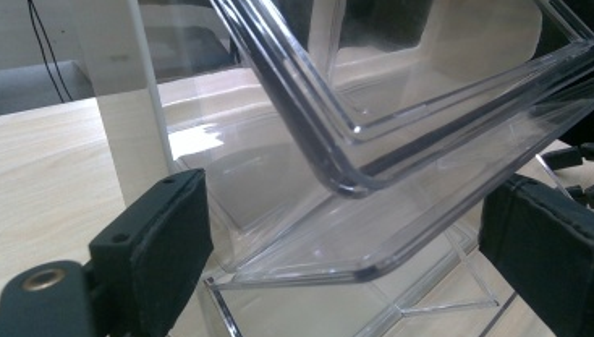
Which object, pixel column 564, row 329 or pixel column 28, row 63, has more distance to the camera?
pixel column 28, row 63
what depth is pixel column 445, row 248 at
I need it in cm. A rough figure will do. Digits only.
31
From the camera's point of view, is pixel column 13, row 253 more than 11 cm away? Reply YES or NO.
YES
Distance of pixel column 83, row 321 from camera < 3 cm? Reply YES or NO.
NO
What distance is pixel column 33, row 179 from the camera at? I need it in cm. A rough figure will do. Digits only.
32
